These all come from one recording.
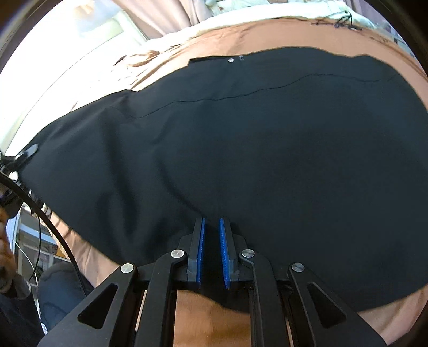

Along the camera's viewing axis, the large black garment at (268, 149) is 13 cm out.
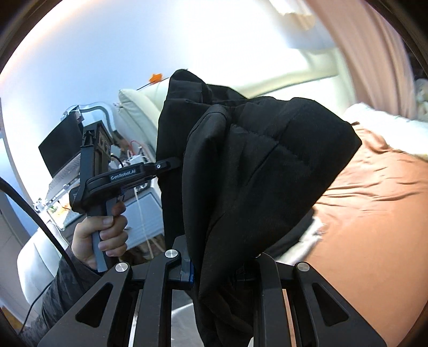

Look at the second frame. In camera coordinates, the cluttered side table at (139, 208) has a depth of 44 cm.
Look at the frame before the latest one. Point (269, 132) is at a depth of 14 cm.
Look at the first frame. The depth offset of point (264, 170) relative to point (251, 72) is -5 cm.
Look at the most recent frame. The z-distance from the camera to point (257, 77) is 71 cm.
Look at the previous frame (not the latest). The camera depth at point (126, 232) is 12 cm.
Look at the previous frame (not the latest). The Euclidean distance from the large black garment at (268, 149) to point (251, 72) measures 12 cm.
